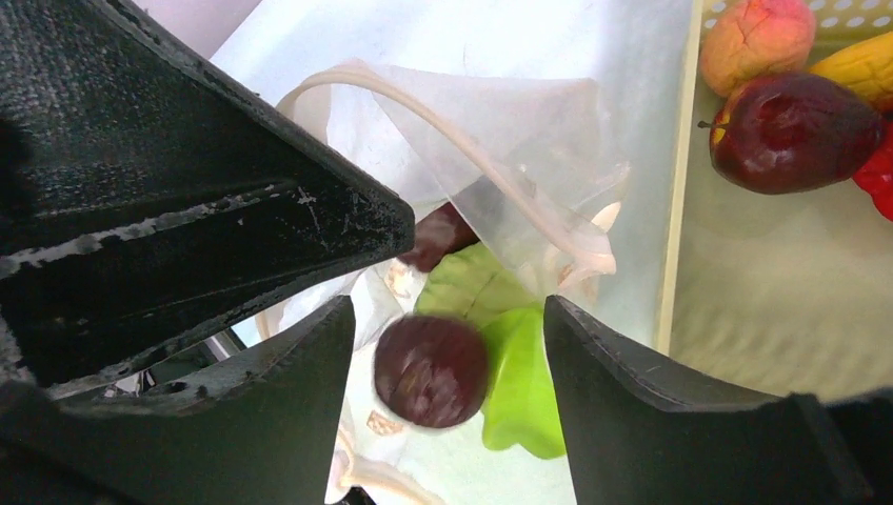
**Question:** Relative to the gripper in the camera image, which side does the dark red apple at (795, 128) occupy, right or left?
**Answer:** Right.

**Question:** Scanning the photo from its left edge to its right, does the centre come before or after the dark red apple?
**Answer:** Before.

